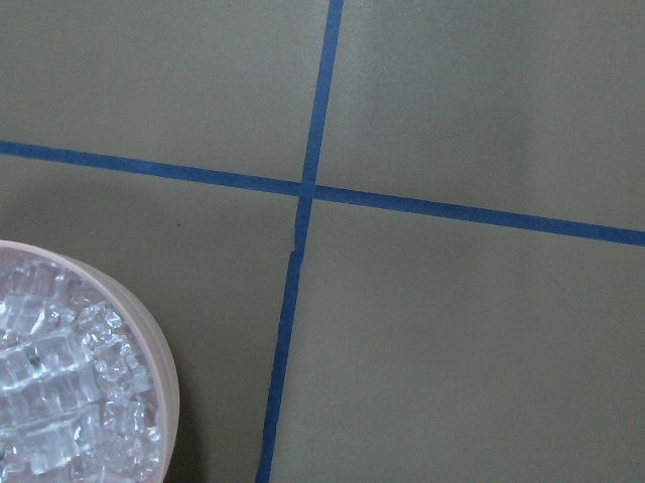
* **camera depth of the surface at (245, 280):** 33.9 cm.
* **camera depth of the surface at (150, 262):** 34.3 cm.
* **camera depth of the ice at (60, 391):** 28.7 cm.
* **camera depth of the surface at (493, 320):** 32.8 cm.
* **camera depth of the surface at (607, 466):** 32.3 cm.
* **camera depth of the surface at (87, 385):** 28.7 cm.
